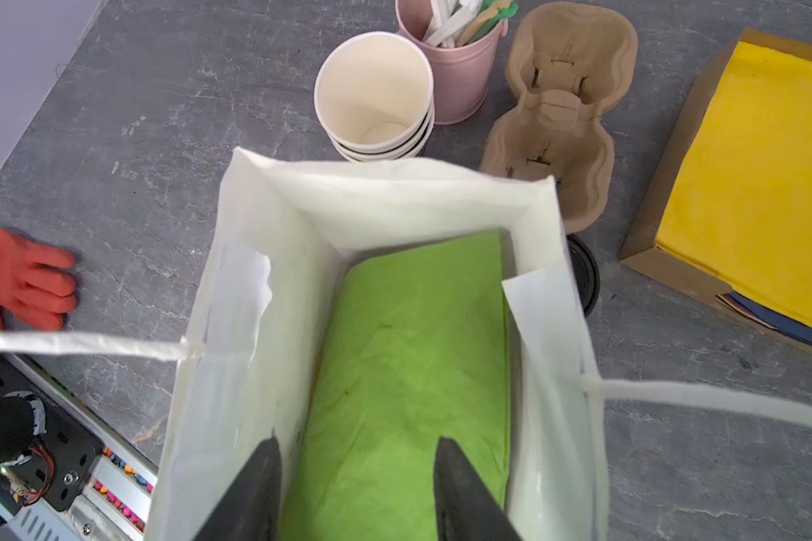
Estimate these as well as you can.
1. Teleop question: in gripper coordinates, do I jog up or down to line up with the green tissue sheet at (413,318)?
down
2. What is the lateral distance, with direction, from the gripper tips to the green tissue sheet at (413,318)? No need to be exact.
right: 3 cm
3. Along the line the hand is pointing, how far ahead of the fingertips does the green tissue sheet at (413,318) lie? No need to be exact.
8 cm
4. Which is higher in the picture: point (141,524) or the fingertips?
the fingertips
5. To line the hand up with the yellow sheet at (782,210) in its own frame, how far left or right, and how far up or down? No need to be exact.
right: 34 cm, down: 3 cm
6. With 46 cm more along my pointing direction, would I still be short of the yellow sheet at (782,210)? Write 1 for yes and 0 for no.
0
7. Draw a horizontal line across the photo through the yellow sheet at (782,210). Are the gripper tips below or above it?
below
